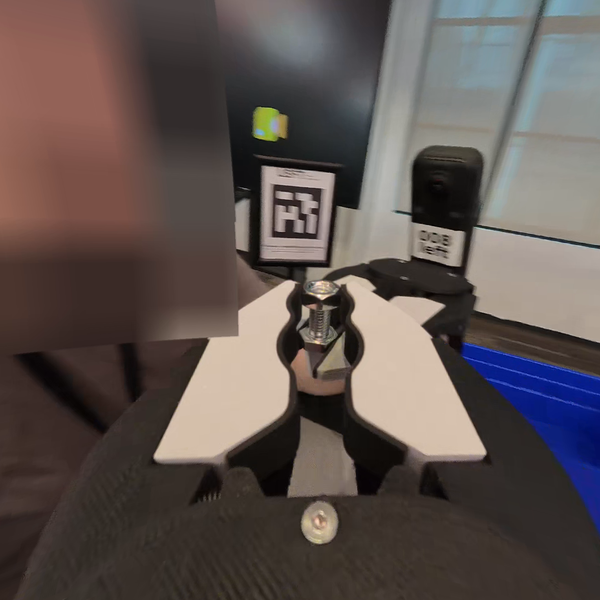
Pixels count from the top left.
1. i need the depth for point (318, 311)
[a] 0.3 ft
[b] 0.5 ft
b
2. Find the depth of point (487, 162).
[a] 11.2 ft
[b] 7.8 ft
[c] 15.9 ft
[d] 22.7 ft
b
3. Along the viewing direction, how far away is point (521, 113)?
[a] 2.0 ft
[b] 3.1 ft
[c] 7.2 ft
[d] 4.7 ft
c
